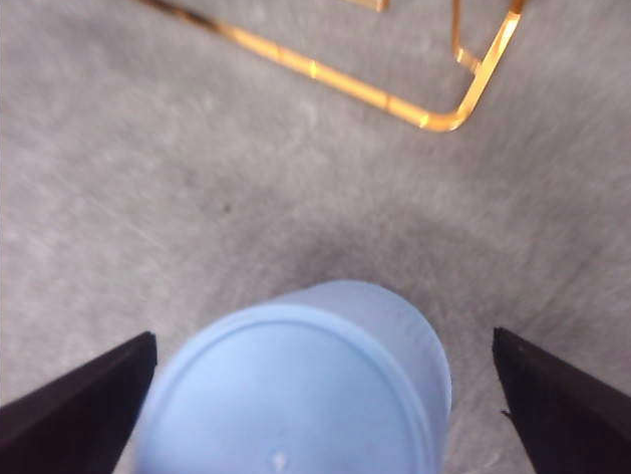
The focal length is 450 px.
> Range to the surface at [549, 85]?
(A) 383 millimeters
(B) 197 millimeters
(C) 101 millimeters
B
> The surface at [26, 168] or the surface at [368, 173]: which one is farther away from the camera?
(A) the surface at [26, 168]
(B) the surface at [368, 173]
A
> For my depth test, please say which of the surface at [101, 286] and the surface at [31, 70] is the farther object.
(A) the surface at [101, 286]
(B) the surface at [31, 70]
B
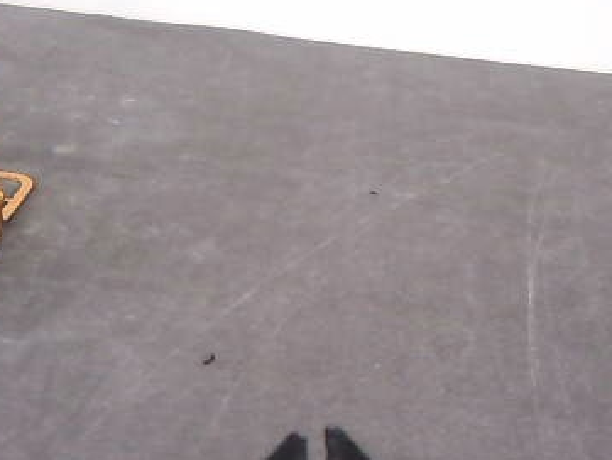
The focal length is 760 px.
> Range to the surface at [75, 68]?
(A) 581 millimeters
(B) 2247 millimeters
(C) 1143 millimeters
A
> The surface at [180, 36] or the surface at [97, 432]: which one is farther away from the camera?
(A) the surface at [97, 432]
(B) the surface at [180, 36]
B
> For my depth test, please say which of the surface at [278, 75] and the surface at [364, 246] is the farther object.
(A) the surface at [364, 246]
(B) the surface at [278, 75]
B
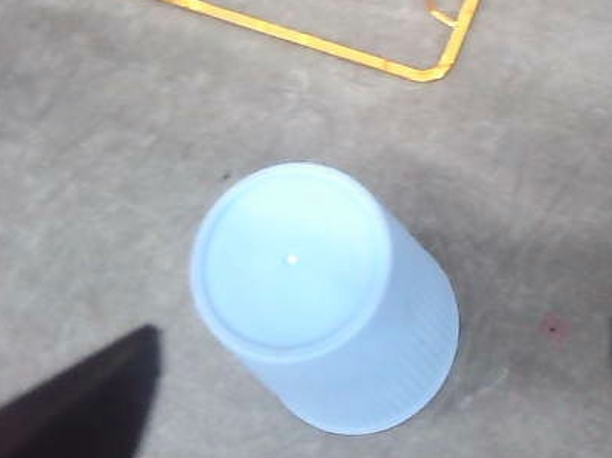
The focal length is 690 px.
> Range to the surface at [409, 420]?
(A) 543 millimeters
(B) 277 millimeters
B
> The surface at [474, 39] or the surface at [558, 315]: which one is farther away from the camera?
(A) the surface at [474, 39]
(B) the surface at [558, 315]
A
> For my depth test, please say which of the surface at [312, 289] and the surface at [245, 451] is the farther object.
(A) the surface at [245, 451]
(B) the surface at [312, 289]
A
